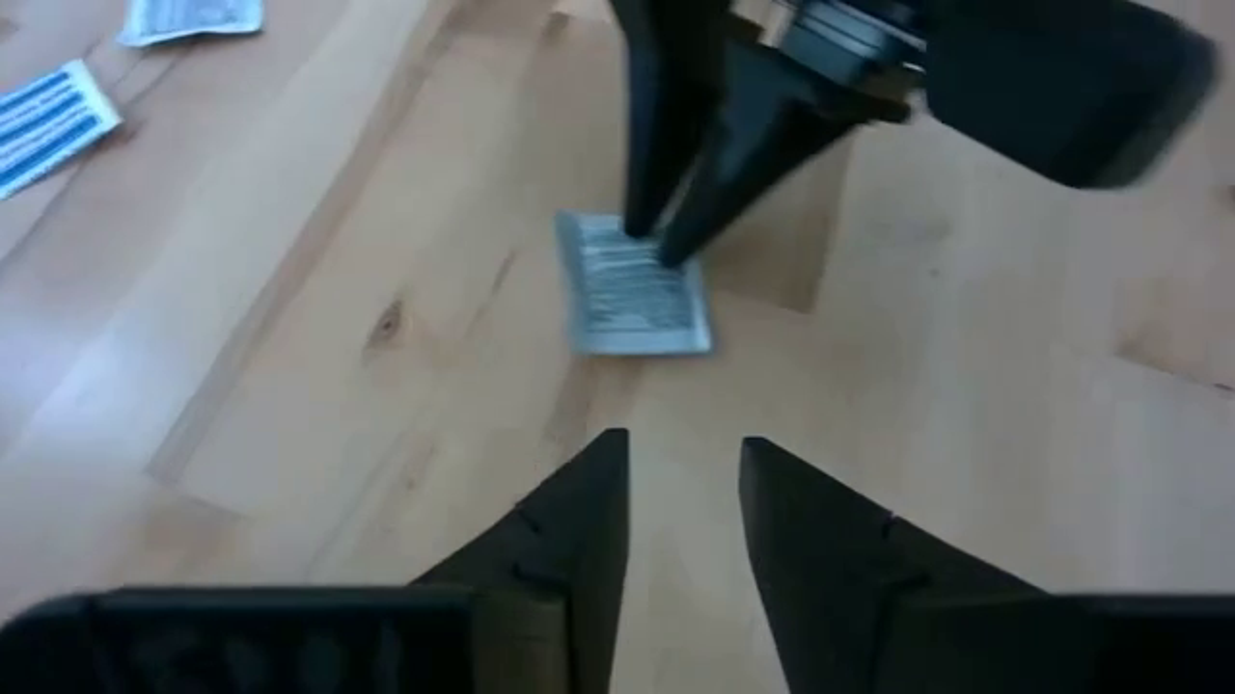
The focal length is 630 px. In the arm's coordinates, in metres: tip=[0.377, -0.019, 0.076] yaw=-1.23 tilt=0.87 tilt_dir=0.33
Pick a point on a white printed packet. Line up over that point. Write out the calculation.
White printed packet: at (58, 114)
Where the gripper would land: (659, 546)
Gap right in the picture ≈ -0.231 m
Gap up in the picture ≈ 0.163 m
Picture right, in the arm's axes = (cos(yaw), sin(yaw)) = (cos(-1.23), sin(-1.23)) = (0.334, -0.942)
Picture up, in the arm's axes = (-sin(yaw), cos(yaw)) = (0.942, 0.334)
Move = gap right * picture right + gap up * picture up = -0.231 * (0.334, -0.942) + 0.163 * (0.942, 0.334) = (0.076, 0.272) m
Goal = tip + move = (0.377, -0.019) + (0.076, 0.272) = (0.453, 0.253) m
Length of the move = sqrt(0.076^2 + 0.272^2) = 0.282 m
Lined up already (within 0.02 m)? 0.282 >= 0.02, so no
